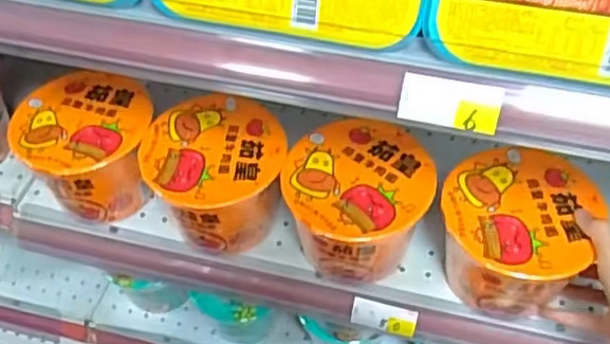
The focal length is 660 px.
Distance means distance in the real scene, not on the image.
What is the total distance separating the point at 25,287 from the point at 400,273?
0.59m

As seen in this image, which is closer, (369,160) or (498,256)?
(498,256)

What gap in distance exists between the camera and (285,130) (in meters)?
0.62

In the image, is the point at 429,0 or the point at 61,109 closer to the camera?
the point at 429,0

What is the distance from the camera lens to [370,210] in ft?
1.84

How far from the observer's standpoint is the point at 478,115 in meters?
0.41

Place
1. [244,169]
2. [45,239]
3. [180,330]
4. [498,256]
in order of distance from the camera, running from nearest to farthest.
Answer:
[498,256] < [244,169] < [45,239] < [180,330]

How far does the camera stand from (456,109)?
409 millimetres

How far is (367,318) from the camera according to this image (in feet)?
2.07

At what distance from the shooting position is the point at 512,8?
38.4 centimetres

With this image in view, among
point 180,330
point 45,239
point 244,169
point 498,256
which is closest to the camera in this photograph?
point 498,256

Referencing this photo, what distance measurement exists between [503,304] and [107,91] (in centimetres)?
43.0

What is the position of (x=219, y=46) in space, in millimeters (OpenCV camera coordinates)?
(-73, -107, 565)

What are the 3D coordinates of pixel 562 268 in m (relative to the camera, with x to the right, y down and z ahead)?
(0.203, 0.076, 0.523)

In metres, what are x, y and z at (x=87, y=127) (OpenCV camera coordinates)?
(-0.207, -0.042, 0.629)

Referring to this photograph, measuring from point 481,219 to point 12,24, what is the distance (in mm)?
416

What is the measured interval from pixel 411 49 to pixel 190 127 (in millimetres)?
268

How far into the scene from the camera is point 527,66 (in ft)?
1.30

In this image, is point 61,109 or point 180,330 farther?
point 180,330

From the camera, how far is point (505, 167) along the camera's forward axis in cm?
58.5

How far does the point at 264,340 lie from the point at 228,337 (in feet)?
0.16

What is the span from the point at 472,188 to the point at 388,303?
137 mm

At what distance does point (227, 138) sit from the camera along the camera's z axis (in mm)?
617
